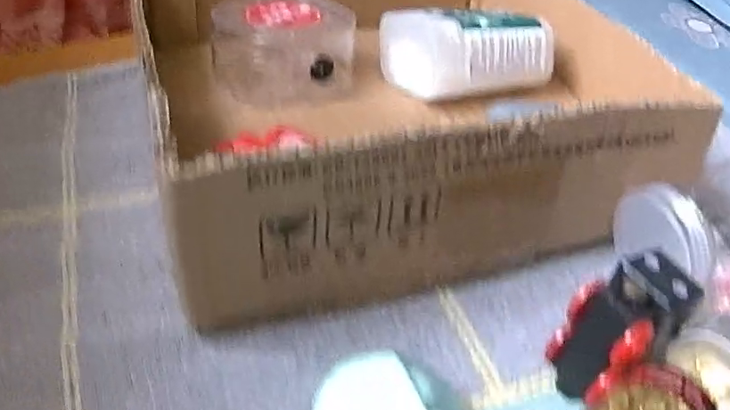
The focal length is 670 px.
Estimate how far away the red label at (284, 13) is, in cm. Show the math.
Physical size ≈ 4.3 cm
Endpoints: (243, 13), (321, 13)
Size in pixels = 321 − 243 = 78 px
Distance from the camera = focal length × physical size ÷ size in pixels = 670 × 4.3 ÷ 78 = 36.9 cm
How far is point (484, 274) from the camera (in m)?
0.283
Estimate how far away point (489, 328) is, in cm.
26.1
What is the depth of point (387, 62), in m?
0.361
